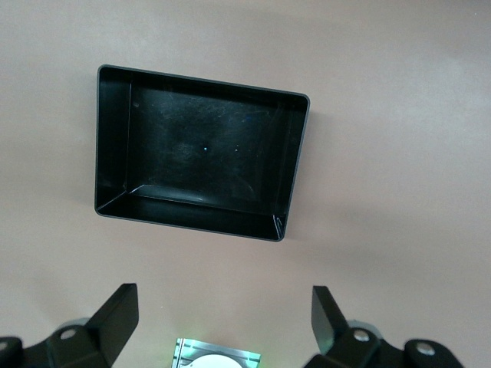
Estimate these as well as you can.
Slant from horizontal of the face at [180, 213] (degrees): 87
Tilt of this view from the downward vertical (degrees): 14
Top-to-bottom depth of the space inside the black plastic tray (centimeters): 8.8
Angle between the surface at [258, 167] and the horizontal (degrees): 0
